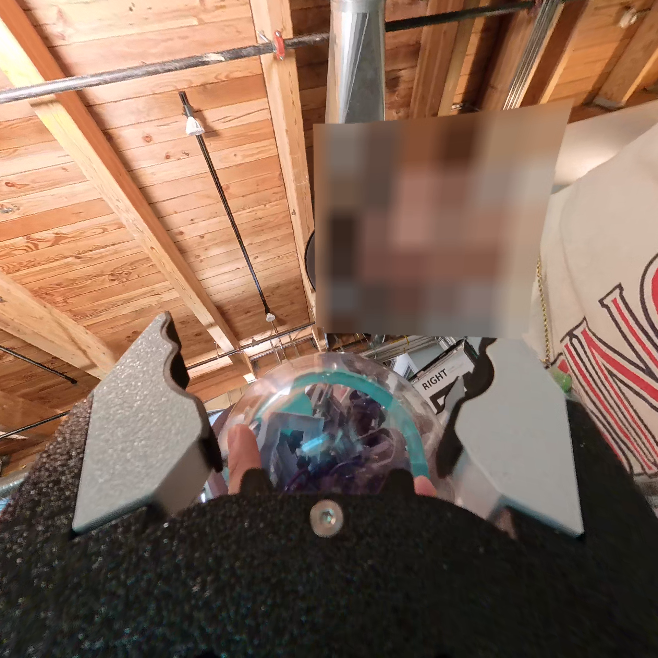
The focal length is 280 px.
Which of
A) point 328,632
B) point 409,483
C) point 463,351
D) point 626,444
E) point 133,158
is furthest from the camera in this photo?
point 133,158

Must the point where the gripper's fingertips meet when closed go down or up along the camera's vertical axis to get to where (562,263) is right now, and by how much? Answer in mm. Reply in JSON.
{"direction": "up", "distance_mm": 41}

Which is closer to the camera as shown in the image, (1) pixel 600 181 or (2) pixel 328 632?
(2) pixel 328 632

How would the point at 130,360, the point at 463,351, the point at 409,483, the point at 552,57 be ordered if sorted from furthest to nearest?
the point at 552,57
the point at 463,351
the point at 130,360
the point at 409,483

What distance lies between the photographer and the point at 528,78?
2.086m

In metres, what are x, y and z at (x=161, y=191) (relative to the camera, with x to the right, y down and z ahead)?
(-1.323, -1.092, 2.186)

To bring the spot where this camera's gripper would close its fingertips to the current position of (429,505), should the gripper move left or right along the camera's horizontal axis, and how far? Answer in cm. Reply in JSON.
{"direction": "right", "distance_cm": 1.9}

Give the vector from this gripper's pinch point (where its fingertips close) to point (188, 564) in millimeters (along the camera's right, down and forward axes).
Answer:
(-23, 52, -108)

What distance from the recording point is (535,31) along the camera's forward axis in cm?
181.3

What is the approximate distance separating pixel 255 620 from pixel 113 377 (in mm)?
78

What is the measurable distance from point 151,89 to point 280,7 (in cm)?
93.1

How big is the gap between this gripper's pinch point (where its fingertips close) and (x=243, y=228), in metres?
2.854

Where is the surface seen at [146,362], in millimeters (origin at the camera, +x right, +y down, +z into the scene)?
(-60, 11, 91)

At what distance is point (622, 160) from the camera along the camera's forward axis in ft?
0.654

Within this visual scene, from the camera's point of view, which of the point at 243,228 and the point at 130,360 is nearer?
the point at 130,360

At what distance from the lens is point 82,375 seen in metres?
3.387

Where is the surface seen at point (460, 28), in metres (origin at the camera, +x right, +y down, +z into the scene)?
(0.856, -1.965, 1.803)

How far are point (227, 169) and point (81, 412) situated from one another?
2.655 metres

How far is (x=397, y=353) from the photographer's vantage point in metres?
4.088

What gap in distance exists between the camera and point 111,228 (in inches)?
88.65

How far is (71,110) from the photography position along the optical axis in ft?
4.798

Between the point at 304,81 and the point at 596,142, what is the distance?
8.428 ft

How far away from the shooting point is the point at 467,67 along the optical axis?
2.366 metres

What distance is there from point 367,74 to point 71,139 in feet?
5.311

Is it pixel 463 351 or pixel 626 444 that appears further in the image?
pixel 463 351

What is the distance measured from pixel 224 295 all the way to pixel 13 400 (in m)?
2.705

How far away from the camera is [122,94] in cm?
170.2
